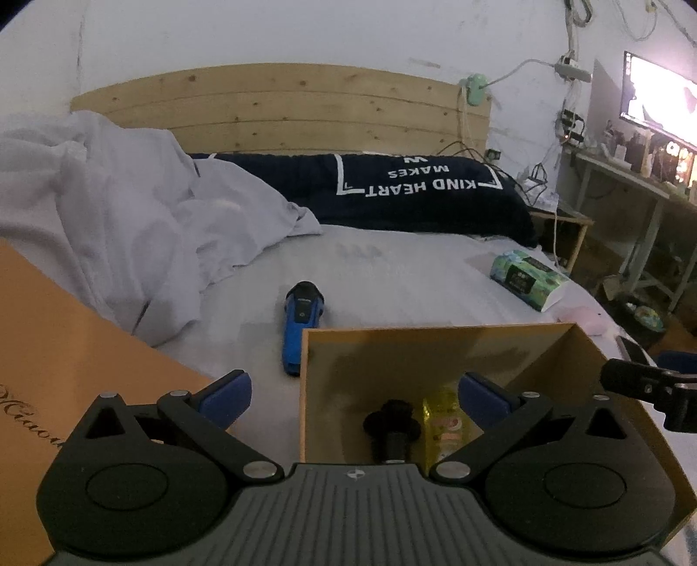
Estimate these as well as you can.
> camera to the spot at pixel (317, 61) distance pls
79.3 centimeters.
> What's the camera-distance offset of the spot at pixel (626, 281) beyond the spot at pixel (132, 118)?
34.2 centimeters.
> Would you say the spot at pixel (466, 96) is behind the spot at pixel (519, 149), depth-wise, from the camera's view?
No.
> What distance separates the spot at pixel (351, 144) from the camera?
93.0 centimeters.
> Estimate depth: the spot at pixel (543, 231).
117.4 centimeters.
